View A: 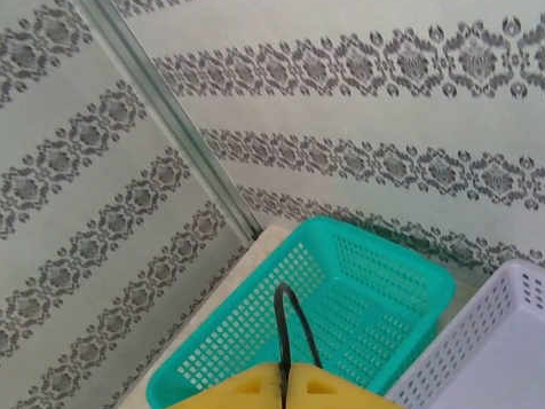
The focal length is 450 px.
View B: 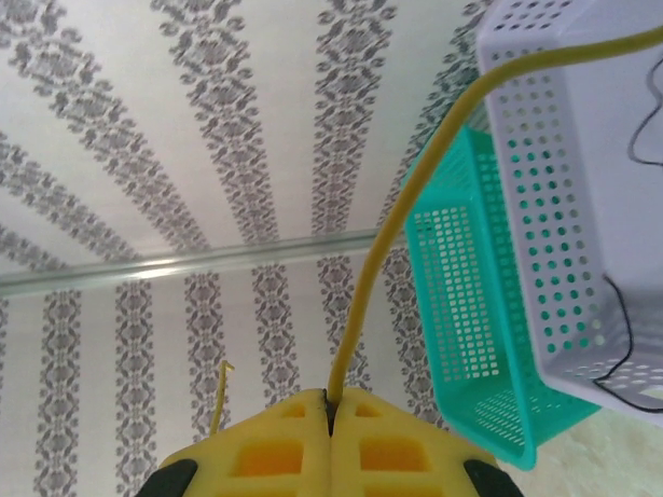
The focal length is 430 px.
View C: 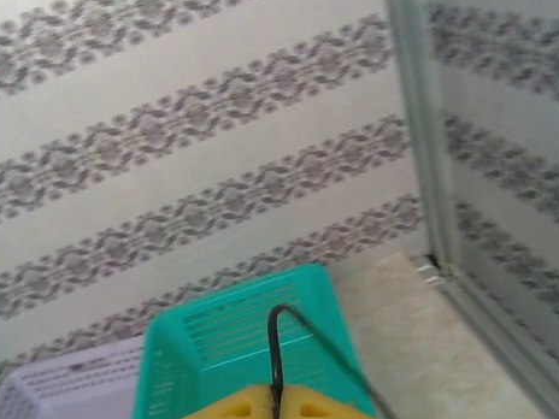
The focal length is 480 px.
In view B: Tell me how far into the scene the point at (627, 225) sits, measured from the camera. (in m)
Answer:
0.356
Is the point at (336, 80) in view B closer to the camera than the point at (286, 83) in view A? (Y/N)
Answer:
Y.
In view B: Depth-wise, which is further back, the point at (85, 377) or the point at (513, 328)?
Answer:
point at (85, 377)
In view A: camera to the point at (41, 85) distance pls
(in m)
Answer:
0.632
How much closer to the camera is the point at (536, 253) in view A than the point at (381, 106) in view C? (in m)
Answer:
0.165
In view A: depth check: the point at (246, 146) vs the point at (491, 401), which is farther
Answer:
point at (246, 146)
